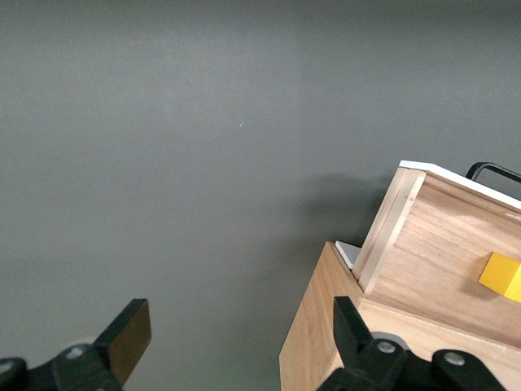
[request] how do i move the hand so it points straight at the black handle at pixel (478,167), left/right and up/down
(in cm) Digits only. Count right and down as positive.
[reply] [28.6, -8.2]
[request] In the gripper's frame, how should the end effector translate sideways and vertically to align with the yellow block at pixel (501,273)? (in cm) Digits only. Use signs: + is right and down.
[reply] [33.8, 6.3]
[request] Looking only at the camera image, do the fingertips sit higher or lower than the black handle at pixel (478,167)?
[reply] lower
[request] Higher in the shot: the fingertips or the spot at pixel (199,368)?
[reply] the fingertips
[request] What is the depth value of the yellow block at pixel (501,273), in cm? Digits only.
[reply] 42.9
